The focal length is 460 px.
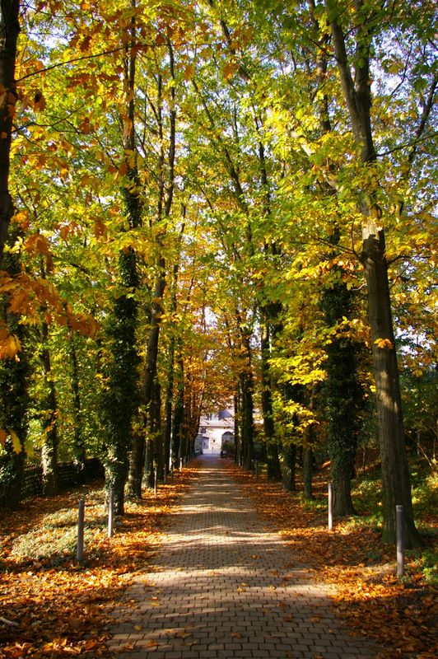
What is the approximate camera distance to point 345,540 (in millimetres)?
8742

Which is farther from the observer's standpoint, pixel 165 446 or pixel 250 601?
pixel 165 446

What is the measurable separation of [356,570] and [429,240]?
526cm

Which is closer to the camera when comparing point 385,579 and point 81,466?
point 385,579

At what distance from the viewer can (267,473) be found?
21.3 metres

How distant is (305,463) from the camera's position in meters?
14.2

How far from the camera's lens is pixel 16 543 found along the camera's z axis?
881cm

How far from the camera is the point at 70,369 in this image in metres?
18.9

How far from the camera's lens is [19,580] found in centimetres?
636

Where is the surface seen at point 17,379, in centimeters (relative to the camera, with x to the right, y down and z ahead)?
(-608, 151, 1380)

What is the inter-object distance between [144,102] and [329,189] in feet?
28.4

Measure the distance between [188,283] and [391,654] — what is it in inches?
948

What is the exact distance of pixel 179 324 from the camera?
1515 cm

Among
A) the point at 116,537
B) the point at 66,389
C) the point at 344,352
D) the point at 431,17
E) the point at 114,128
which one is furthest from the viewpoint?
the point at 66,389

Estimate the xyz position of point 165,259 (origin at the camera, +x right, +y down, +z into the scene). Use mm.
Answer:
(-1662, -2170, 14070)

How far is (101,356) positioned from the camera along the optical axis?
11.7 metres

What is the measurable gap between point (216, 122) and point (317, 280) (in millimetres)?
10113

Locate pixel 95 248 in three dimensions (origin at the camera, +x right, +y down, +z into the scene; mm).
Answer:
(-2357, -1553, 8742)

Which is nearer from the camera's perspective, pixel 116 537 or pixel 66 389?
pixel 116 537

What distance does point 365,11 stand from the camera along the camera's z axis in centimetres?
681

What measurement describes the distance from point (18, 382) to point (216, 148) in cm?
1029

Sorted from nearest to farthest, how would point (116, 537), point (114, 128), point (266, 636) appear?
1. point (266, 636)
2. point (116, 537)
3. point (114, 128)

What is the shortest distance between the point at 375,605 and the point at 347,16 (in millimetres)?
8209
